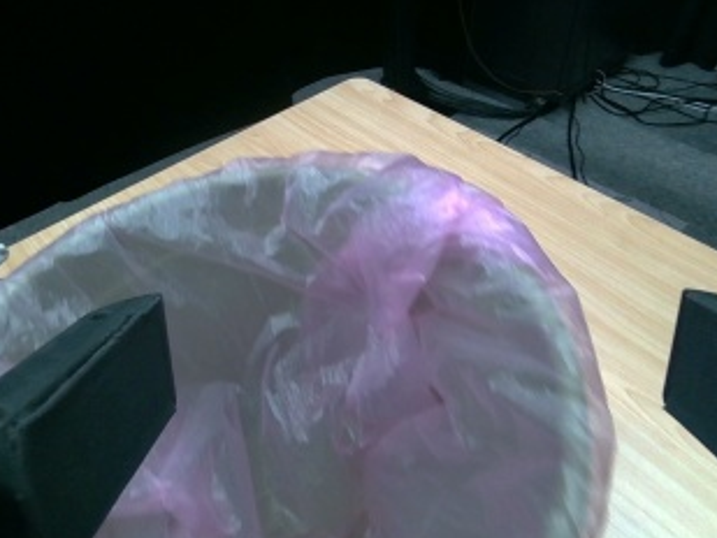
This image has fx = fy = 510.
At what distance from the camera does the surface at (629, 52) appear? ~1.898 m
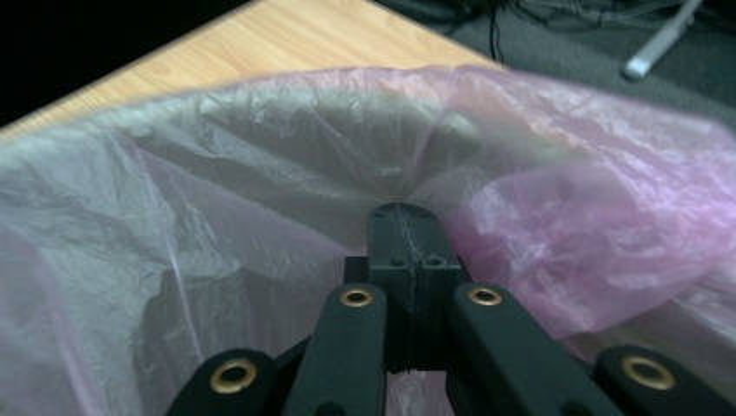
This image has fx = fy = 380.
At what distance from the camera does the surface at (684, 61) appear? ~1.433 m
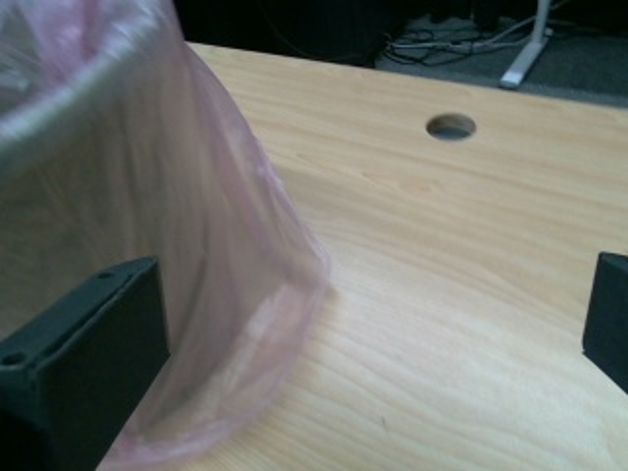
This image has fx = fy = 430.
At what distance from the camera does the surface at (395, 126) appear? ~0.440 m
